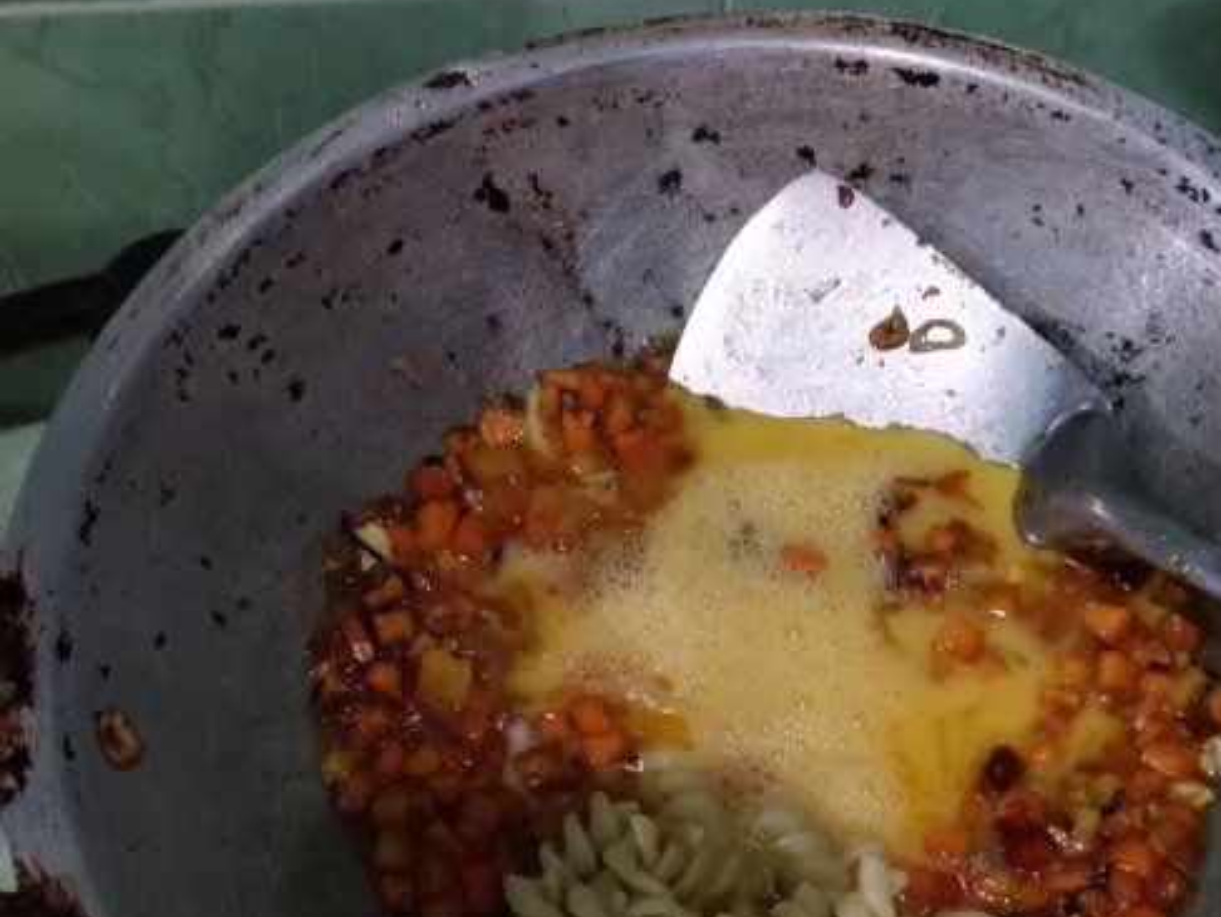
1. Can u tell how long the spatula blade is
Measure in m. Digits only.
0.093
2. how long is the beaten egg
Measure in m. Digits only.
0.139
